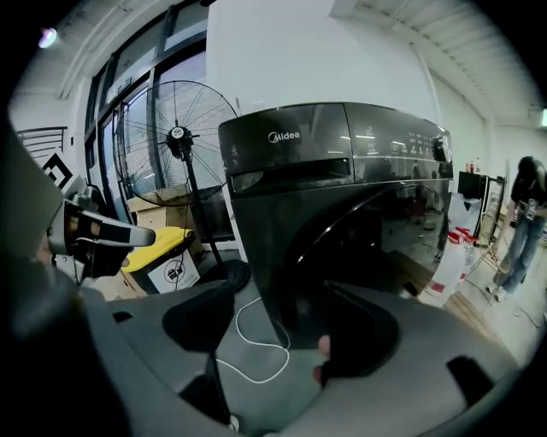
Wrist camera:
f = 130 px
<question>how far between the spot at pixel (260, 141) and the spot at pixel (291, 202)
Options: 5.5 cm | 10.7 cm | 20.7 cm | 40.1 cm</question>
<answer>10.7 cm</answer>
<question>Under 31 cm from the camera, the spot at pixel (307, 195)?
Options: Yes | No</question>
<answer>Yes</answer>
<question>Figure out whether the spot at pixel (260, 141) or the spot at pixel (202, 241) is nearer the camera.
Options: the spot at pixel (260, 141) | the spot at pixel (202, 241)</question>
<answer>the spot at pixel (260, 141)</answer>
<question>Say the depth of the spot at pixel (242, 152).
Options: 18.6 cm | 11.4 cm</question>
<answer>18.6 cm</answer>
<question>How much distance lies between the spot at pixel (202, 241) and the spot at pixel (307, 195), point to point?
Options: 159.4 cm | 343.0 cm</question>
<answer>159.4 cm</answer>
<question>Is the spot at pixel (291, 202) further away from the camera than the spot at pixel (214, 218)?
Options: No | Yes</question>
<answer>No</answer>
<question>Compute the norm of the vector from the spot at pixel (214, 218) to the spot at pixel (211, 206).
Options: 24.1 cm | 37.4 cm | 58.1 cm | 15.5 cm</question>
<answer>15.5 cm</answer>
